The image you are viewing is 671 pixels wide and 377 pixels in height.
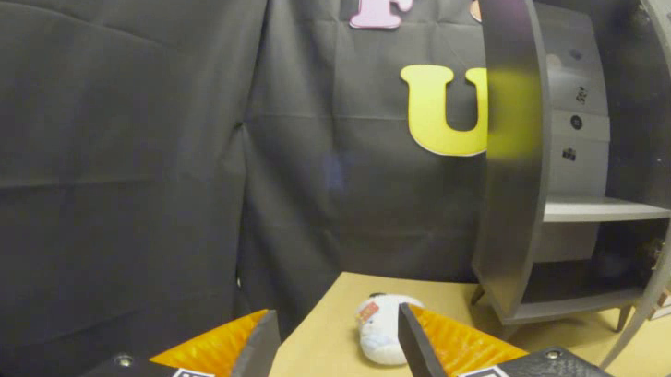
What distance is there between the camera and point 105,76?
48.9 centimetres

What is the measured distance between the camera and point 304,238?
3.446 feet

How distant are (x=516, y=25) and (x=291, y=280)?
3.747 ft

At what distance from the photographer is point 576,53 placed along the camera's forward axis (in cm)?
57.4

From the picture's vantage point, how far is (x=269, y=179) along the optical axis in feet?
3.337

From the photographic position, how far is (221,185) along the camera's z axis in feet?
2.971

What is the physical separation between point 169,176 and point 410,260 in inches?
32.17

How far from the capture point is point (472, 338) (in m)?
0.103

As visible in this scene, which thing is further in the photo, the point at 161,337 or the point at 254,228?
the point at 254,228

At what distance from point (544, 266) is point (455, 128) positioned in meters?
0.556

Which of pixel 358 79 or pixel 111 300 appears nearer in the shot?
pixel 111 300

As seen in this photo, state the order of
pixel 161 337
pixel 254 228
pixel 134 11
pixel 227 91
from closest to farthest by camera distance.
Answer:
pixel 134 11
pixel 161 337
pixel 227 91
pixel 254 228

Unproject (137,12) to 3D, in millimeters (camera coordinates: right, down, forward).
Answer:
(-526, -507, 508)

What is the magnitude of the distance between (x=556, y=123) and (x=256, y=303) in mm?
1295

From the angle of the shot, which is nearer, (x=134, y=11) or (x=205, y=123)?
(x=134, y=11)

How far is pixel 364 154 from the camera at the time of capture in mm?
954

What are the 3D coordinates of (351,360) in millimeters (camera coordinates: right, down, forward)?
(30, 387, 489)

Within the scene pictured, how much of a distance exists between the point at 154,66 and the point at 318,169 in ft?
2.083

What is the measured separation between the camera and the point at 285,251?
106.5cm

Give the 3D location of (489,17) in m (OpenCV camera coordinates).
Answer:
(0.401, -0.488, 0.562)

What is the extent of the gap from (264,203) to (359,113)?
0.484 meters

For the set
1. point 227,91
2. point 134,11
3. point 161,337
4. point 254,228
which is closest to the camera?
point 134,11

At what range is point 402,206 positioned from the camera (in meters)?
0.948
